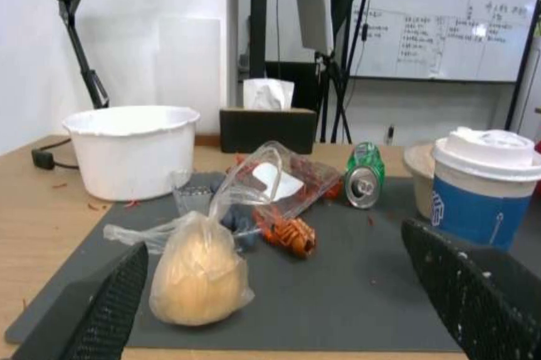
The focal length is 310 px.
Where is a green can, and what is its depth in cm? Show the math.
Location: (365, 169)
Edge pixels: (346, 172), (384, 177)
Span in the image = √((384 − 346)² + (177 − 172)²) = 38 px
Real span ≈ 5.7 cm
Distance from the camera = focal length × real span / span in the image = 310 × 5.7 / 38 = 46.5 cm
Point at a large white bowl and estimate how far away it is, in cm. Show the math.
Location: (129, 147)
Edge pixels: (76, 155), (193, 151)
Span in the image = √((193 − 76)² + (155 − 151)²) = 117 px
Real span ≈ 18.3 cm
Distance from the camera = focal length × real span / span in the image = 310 × 18.3 / 117 = 48.5 cm
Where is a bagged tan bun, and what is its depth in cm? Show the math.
Location: (200, 277)
Edge pixels: (161, 259), (253, 297)
Span in the image = √((253 − 161)² + (297 − 259)²) = 100 px
Real span ≈ 8.7 cm
Distance from the camera = focal length × real span / span in the image = 310 × 8.7 / 100 = 27.0 cm
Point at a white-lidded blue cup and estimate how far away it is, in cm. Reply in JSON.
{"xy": [489, 172], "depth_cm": 25.6}
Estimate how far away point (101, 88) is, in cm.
68.2
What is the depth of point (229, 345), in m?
0.265
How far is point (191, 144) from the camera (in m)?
0.540
